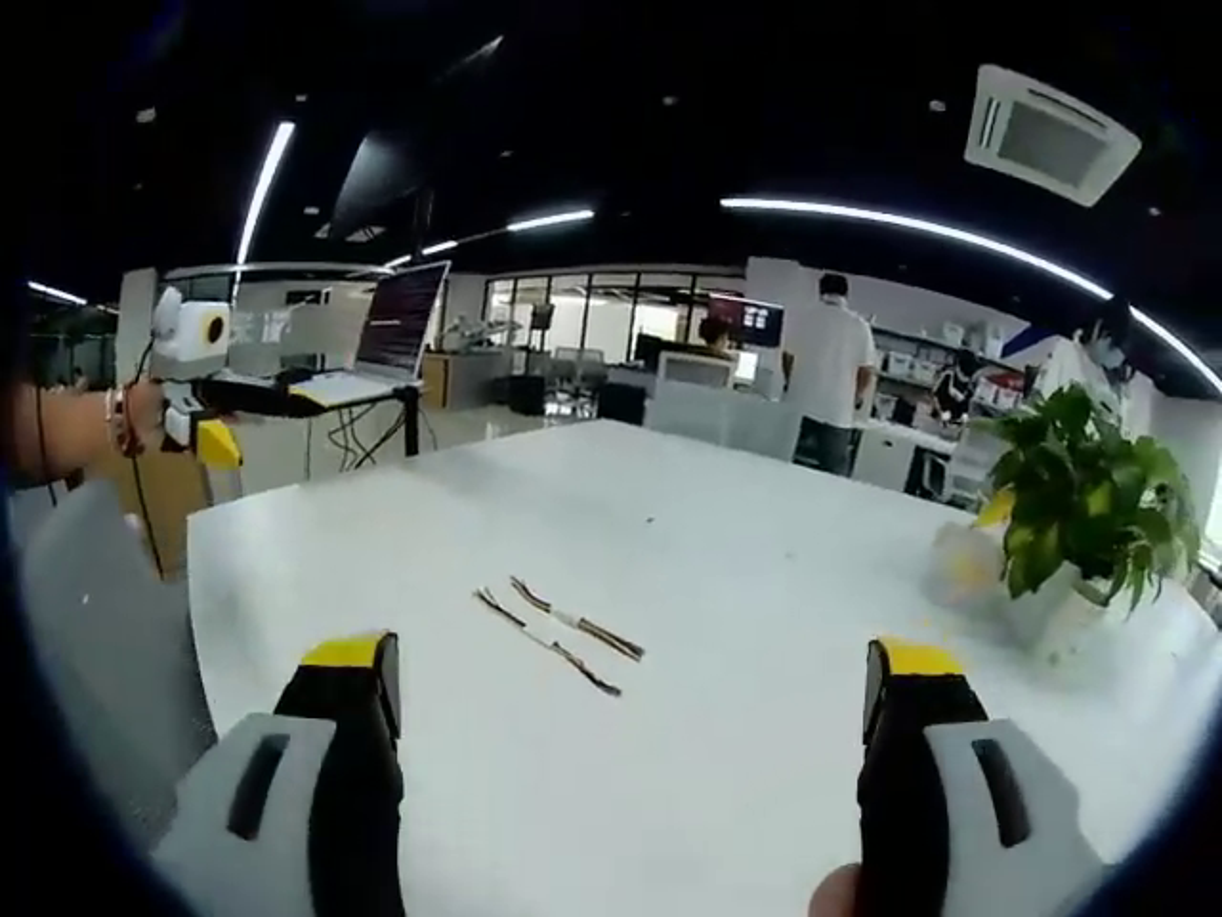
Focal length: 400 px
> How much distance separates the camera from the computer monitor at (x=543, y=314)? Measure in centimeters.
From where the picture was taken, the computer monitor at (x=543, y=314) is about 474.3 centimeters away.
